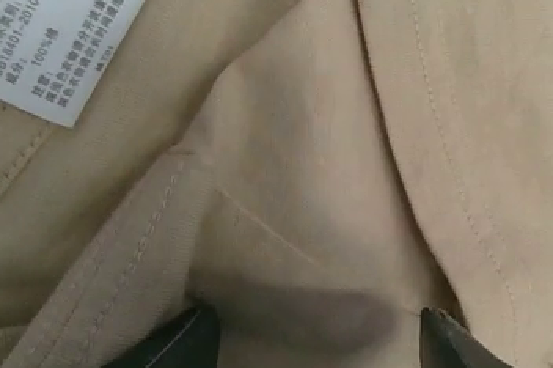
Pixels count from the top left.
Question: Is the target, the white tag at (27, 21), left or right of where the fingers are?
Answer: left

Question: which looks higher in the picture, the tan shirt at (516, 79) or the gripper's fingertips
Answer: the tan shirt at (516, 79)

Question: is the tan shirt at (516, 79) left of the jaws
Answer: no

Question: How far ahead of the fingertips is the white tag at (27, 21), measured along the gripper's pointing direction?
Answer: approximately 2.6cm

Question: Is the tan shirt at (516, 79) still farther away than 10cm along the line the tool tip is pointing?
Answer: no

